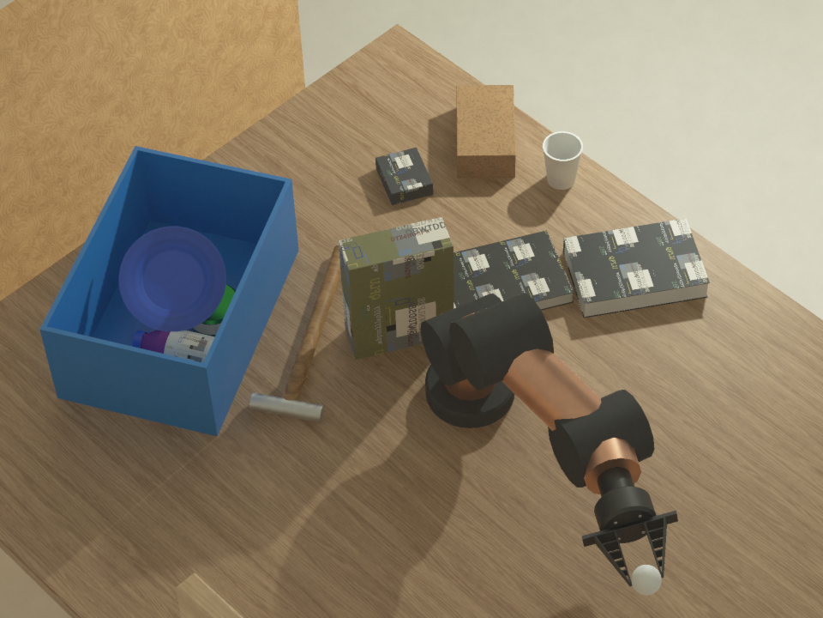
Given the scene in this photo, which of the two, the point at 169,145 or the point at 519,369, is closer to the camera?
the point at 519,369

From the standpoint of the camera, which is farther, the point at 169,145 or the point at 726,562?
the point at 169,145

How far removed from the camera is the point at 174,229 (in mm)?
3249

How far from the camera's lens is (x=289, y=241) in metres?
3.334

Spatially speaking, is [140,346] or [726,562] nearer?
[726,562]

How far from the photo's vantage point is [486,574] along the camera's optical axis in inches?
118.70

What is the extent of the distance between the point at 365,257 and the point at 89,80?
2.641ft

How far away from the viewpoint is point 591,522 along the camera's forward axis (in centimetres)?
306.6

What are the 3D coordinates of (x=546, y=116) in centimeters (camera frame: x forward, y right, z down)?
(442.2, 28.2, -40.2)

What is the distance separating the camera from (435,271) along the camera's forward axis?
3149mm

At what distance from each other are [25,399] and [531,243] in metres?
0.828

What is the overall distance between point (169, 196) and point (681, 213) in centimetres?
127.0

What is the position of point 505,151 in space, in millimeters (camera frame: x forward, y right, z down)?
(3452, 153, -257)

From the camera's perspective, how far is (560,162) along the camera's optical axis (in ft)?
11.174

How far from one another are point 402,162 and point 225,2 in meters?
0.558

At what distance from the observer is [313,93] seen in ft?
11.881

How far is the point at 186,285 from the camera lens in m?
3.247

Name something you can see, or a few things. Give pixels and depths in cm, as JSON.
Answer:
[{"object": "ball", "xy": [646, 579], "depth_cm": 277.7}, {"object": "hammer", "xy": [304, 356], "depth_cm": 323.5}]
